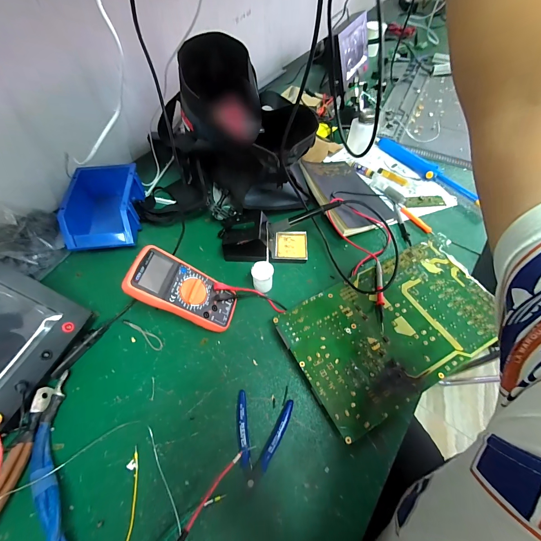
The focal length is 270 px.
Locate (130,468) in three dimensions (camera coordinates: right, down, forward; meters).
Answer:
(-0.185, 0.261, 0.351)

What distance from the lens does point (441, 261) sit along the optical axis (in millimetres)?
493

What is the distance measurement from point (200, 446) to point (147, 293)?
0.224 m

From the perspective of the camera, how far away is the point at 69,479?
344 millimetres

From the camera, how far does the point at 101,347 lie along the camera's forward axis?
440 mm

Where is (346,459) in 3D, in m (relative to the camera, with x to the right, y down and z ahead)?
(0.103, 0.254, 0.359)

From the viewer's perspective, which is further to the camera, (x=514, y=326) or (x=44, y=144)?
(x=44, y=144)

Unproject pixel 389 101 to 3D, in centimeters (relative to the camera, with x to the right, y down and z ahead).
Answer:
(37.7, -53.6, 87.0)

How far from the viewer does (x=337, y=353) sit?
398 millimetres

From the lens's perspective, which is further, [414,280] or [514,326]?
[414,280]

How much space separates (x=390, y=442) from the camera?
36.6 cm

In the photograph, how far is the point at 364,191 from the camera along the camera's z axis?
2.046 feet

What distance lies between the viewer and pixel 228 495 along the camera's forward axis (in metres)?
0.335

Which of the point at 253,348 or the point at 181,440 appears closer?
the point at 181,440

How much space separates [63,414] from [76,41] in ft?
2.123

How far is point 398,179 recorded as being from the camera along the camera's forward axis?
0.663 meters

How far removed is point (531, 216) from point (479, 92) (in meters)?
0.122

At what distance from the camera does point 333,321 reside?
427mm

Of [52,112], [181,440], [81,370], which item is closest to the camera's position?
[181,440]

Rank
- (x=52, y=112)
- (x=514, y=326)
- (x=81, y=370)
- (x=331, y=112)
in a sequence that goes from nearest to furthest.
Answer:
1. (x=514, y=326)
2. (x=81, y=370)
3. (x=52, y=112)
4. (x=331, y=112)

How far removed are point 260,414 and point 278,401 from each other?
0.030 metres

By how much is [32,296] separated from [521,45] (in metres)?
0.579

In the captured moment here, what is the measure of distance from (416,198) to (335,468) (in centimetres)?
56.3
